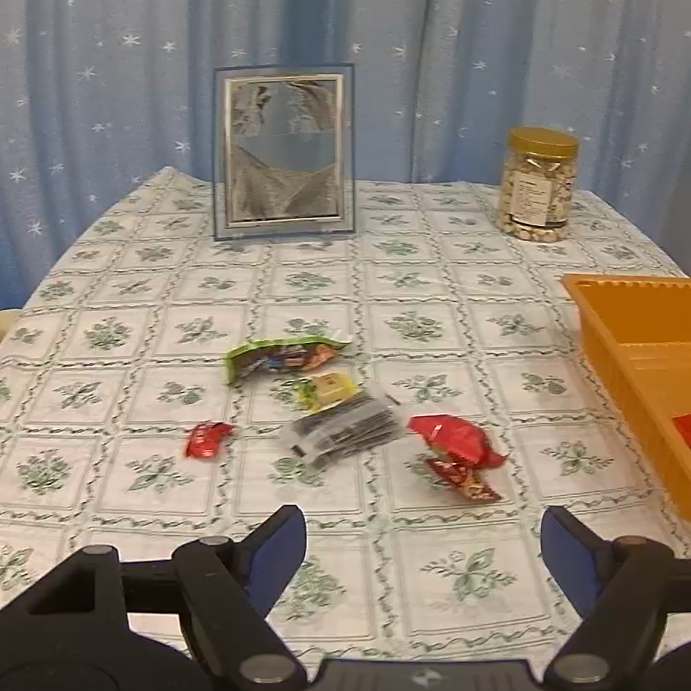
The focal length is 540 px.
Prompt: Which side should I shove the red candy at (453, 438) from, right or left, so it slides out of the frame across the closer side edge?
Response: Left.

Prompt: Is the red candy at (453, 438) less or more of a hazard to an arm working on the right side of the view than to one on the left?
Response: More.

